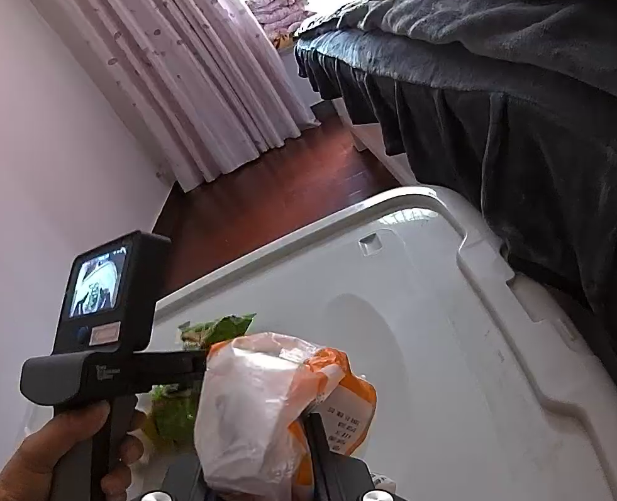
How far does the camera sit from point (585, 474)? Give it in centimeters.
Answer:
14.1 cm
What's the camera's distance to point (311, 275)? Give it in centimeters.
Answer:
38.5 cm
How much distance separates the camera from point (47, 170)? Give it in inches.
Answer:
43.7 in
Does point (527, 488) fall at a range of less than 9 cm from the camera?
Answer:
no
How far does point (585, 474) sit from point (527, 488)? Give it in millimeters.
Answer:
36 mm
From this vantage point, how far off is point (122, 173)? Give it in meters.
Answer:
1.625 m
